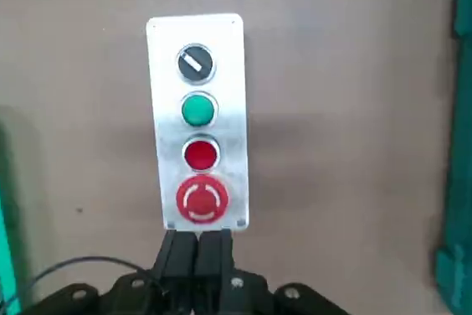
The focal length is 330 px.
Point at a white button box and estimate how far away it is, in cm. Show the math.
Pixel: (197, 121)
Edges: (154, 125), (246, 121)
Size in the image = √((246 − 154)² + (125 − 121)²) = 92 px
Actual size ≈ 7.0 cm
Distance from the camera = focal length × actual size ÷ size in the image = 330 × 7.0 ÷ 92 = 25.1 cm
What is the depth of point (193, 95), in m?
0.233
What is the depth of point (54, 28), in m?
0.300
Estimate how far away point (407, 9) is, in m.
0.289
